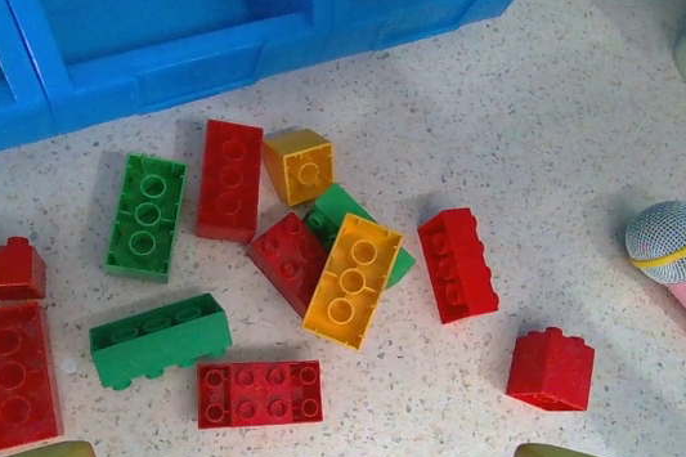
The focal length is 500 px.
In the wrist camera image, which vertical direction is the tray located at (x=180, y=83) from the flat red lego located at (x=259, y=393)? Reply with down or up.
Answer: up
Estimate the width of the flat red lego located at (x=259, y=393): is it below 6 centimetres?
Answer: Yes
